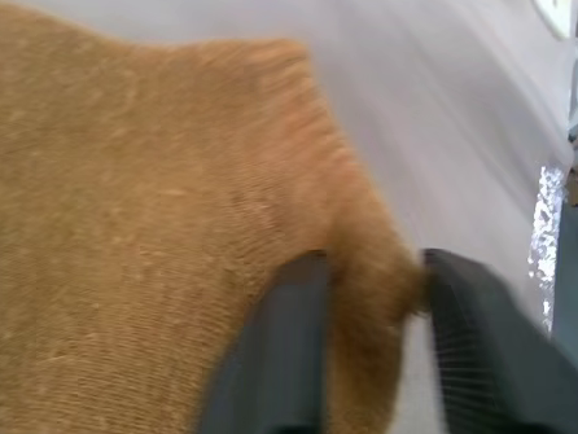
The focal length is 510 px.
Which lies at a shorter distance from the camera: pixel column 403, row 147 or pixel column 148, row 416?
Pixel column 148, row 416.
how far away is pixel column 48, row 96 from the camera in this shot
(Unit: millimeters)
Approximately 93 mm.
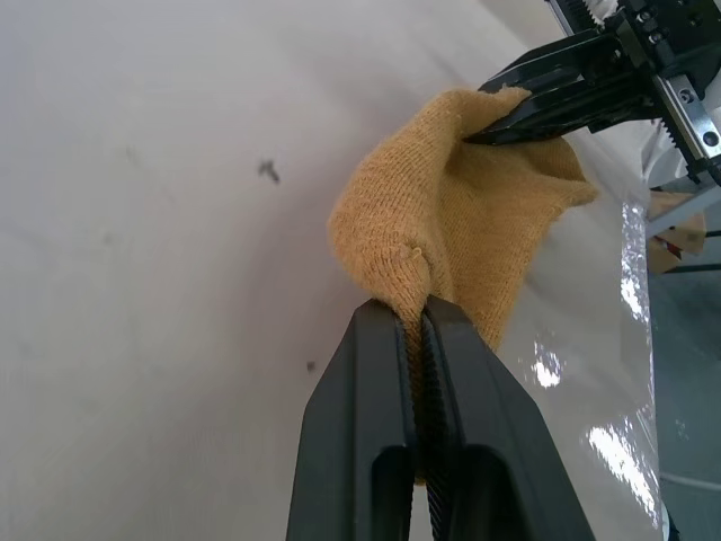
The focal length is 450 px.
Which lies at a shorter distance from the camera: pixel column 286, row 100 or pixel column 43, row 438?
Pixel column 43, row 438.
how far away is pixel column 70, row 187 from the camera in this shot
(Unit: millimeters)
Approximately 104 mm.
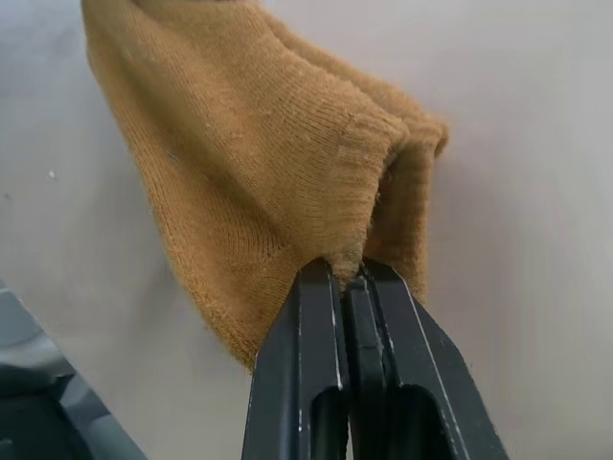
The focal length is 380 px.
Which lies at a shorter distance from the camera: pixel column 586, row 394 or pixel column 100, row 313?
Pixel column 586, row 394.
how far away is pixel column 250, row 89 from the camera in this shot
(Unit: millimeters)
Approximately 108 mm.
